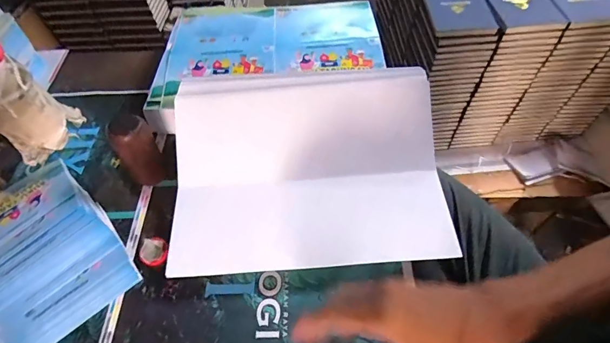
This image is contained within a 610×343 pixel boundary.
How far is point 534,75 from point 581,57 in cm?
11.3

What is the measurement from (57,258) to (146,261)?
9.6cm

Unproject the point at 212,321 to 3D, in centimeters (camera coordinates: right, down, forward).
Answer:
(-9.7, 15.6, 38.3)

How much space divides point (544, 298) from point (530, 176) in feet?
3.441

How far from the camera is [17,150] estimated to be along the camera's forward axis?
1.468 ft

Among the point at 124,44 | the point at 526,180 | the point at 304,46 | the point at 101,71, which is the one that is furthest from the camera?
the point at 124,44

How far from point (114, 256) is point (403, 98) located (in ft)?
1.248

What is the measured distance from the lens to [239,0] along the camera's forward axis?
5.848 feet

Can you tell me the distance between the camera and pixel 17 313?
1.254 feet

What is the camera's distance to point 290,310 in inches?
15.14

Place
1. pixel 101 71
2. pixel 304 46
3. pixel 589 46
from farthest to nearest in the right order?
pixel 589 46, pixel 101 71, pixel 304 46

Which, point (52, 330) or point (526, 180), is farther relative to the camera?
point (526, 180)

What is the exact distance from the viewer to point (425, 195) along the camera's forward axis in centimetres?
42.4

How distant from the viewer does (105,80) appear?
60.6 centimetres

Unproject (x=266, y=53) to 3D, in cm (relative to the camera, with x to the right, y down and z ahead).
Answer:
(-5.6, -17.0, 53.1)

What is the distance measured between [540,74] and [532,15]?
15.8 centimetres

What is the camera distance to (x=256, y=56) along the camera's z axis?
529 mm

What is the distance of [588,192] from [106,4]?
179.0cm

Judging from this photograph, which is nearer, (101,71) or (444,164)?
(101,71)

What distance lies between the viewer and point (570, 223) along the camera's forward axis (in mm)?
1237

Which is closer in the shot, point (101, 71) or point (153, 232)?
point (153, 232)

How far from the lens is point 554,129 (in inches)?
47.72

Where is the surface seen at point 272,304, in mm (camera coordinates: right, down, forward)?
(-34, 141, 390)
